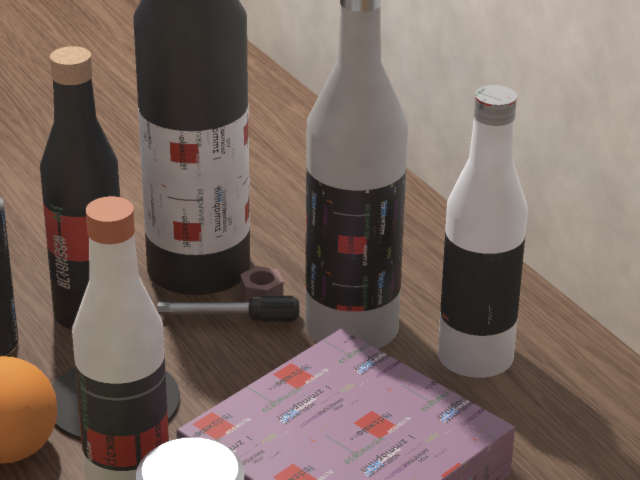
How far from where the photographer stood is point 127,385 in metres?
1.082

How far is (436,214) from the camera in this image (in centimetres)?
147.8

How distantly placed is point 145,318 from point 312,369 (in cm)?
17.9

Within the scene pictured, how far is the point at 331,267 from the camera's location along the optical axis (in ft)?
4.146

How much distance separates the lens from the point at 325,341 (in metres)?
1.238

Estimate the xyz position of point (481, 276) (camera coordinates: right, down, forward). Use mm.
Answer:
(120, 27, 1227)

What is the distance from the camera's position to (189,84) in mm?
1261

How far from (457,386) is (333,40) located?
76.7 cm

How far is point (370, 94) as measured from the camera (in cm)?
119.7

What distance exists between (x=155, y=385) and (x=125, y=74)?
665mm

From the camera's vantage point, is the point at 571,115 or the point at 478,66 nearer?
the point at 571,115

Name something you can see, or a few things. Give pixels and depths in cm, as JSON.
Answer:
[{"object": "bottle", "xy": [355, 189], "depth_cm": 122.1}, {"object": "nut", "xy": [261, 282], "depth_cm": 137.4}]

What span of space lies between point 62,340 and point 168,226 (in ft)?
0.410

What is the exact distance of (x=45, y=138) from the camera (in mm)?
1586

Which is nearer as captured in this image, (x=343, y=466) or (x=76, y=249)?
(x=343, y=466)

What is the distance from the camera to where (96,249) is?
1045 mm

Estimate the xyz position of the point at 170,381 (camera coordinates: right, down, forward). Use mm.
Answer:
(-114, 108, 1263)

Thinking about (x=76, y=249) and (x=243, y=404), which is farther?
(x=76, y=249)
